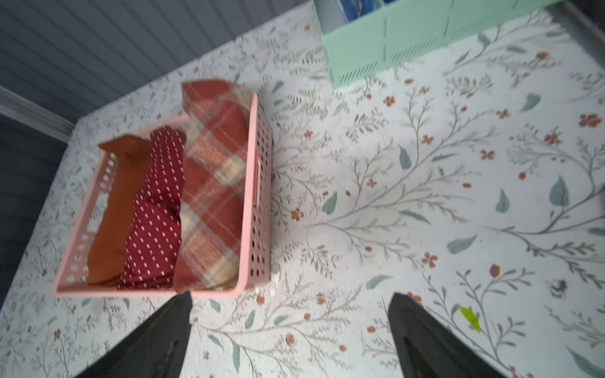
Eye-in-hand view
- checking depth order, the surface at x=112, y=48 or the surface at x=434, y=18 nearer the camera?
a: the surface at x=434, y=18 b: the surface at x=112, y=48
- a
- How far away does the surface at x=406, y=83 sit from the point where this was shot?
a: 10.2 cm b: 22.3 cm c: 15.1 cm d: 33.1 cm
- d
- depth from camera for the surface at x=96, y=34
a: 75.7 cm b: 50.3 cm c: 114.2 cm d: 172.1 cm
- b
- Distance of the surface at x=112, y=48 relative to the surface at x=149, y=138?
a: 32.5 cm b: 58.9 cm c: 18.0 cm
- a
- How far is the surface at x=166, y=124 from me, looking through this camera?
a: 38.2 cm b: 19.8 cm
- a
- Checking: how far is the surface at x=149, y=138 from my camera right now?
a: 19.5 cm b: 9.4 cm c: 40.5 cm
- c
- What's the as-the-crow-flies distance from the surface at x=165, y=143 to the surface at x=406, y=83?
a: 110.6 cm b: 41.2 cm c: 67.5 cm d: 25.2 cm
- b
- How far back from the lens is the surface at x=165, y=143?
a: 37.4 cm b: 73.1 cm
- a
